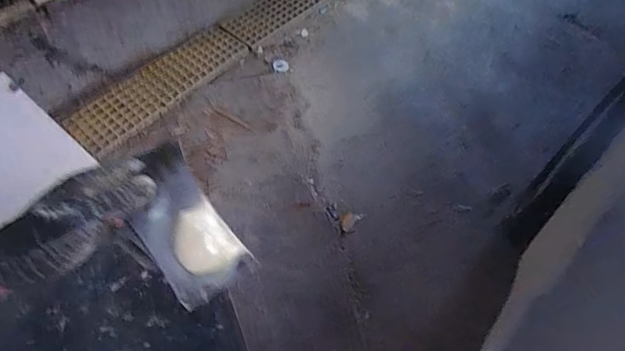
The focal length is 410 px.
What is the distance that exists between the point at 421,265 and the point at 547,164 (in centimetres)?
53.8

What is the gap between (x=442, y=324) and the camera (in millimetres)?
1284

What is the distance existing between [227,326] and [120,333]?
1.030ft

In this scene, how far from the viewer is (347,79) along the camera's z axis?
1656mm

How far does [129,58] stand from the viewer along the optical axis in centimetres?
138.5

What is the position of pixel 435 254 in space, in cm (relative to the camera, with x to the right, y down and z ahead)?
(40.8, 26.2, 137.0)

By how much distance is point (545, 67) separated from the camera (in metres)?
1.535

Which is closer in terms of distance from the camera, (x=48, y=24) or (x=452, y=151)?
(x=48, y=24)

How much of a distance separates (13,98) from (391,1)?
134.5 centimetres

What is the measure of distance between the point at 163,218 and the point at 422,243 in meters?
1.177

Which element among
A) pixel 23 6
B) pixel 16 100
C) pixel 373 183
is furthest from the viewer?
pixel 373 183

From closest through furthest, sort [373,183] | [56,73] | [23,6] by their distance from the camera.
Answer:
[23,6]
[56,73]
[373,183]

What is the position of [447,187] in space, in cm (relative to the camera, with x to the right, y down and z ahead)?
(49.4, 4.4, 150.2)

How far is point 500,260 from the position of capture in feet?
4.283

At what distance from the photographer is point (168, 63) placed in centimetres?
151.4

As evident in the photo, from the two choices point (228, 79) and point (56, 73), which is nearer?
point (56, 73)

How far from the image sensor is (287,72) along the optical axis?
1.663 metres

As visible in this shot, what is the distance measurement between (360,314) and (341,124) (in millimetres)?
708

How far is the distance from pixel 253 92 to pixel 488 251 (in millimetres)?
1029

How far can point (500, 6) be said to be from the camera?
5.304 feet

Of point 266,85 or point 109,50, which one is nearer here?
point 109,50

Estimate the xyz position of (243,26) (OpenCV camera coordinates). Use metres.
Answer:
(-0.272, -0.589, 1.632)

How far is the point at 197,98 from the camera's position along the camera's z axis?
1.584m
